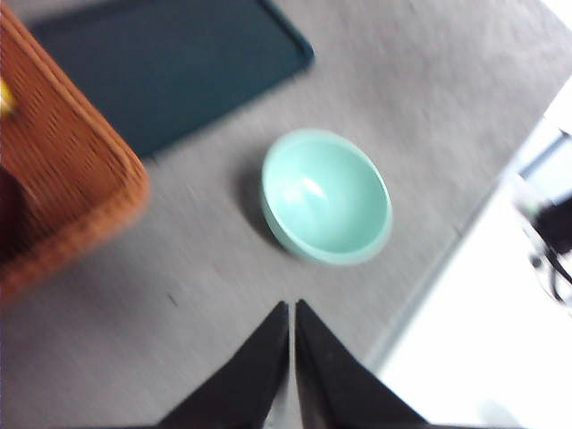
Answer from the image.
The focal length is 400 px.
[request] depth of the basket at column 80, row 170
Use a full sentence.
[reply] Relative to the camera, the basket at column 80, row 170 sits at a depth of 0.314 meters.
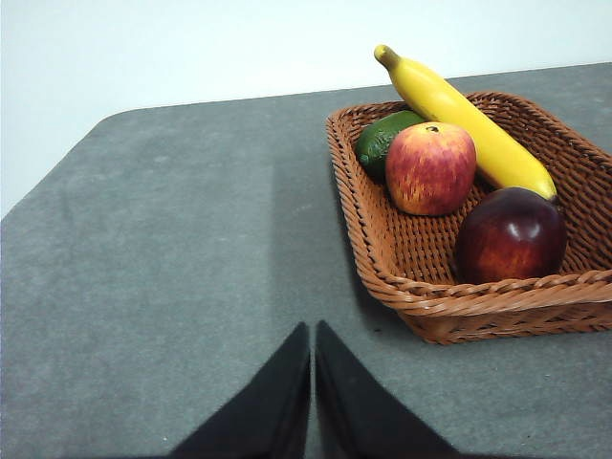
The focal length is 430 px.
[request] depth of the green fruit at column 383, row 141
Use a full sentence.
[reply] Relative to the camera, the green fruit at column 383, row 141 sits at a depth of 0.378 meters.
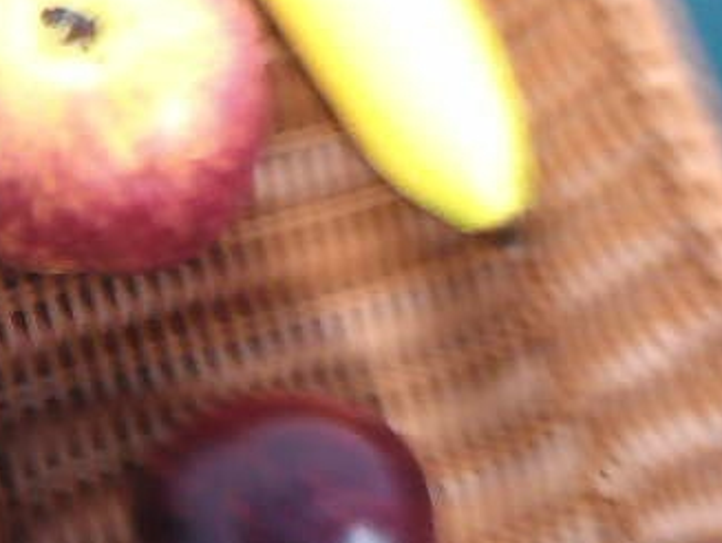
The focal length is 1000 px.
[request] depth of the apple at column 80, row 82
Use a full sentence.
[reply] Relative to the camera, the apple at column 80, row 82 sits at a depth of 0.177 meters.
